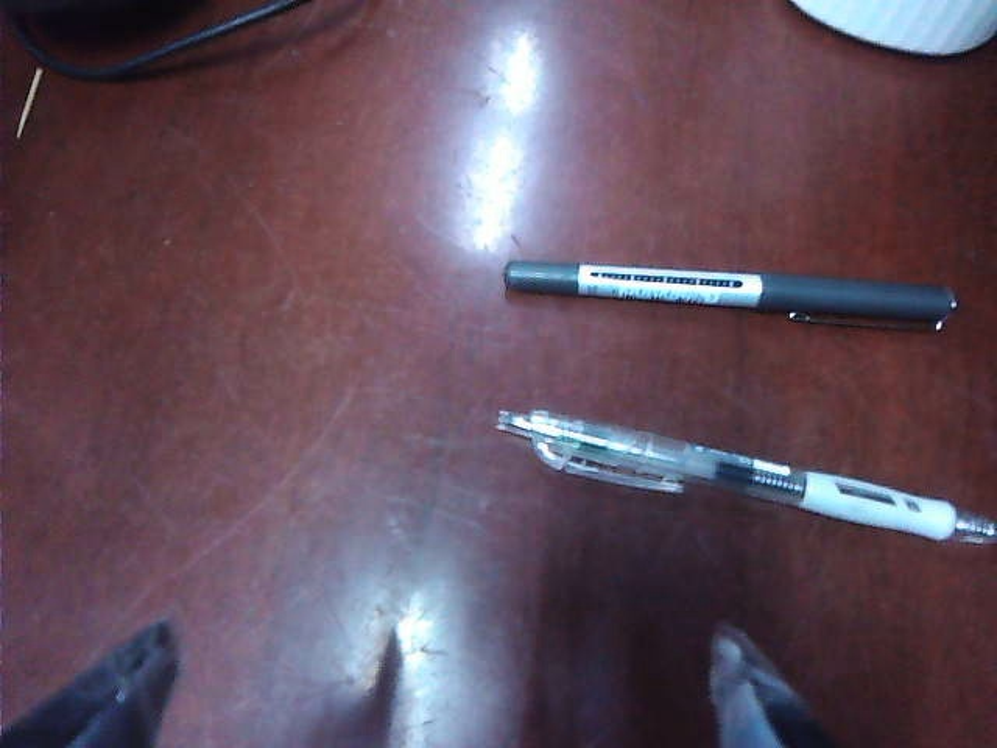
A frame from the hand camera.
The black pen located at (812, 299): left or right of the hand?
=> right
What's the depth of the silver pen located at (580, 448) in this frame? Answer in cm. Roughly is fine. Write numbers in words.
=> twenty centimetres
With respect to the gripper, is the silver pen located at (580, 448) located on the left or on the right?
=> right
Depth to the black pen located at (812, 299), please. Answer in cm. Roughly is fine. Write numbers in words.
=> twenty-one centimetres
